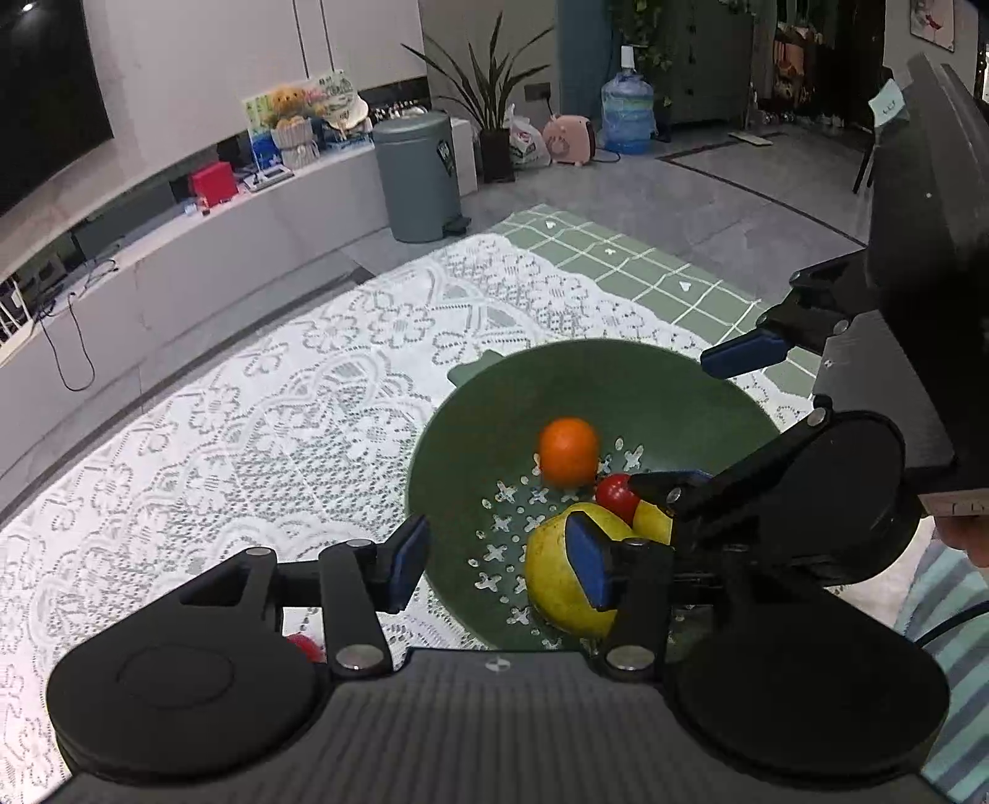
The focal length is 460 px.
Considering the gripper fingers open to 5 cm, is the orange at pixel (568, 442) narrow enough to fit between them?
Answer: Yes.
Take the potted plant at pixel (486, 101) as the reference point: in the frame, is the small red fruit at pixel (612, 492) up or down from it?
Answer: Down.
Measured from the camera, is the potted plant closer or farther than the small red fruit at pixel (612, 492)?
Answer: Farther.
